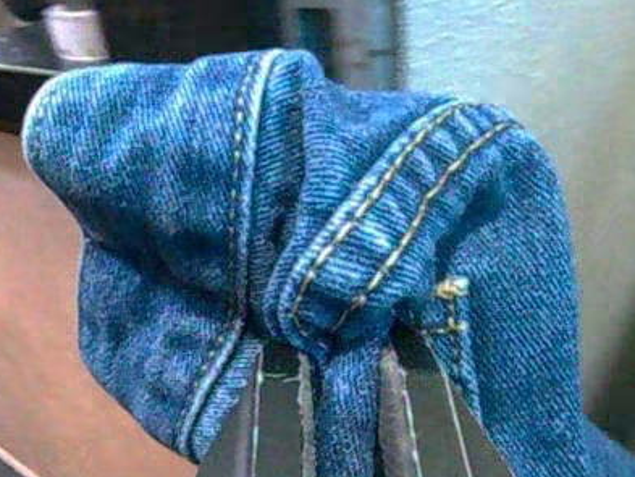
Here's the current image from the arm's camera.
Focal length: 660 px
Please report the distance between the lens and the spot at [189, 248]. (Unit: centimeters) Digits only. 10.7
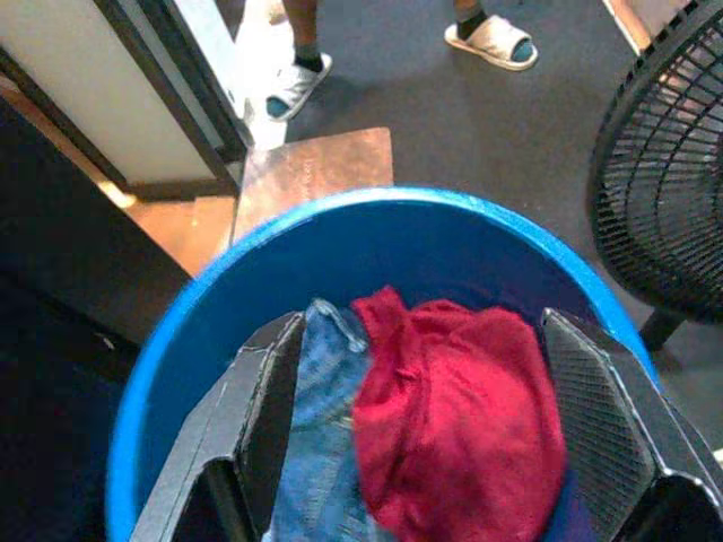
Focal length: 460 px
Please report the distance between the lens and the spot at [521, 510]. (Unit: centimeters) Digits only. 31.3
